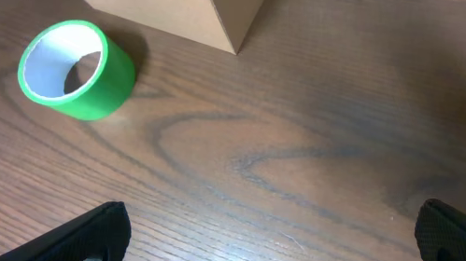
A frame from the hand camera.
Would the green roll make it through a 20 centimeters-wide passage? Answer yes or no.
Answer: Yes.
Which is nearer in depth, the box or the green roll?
Answer: The box.
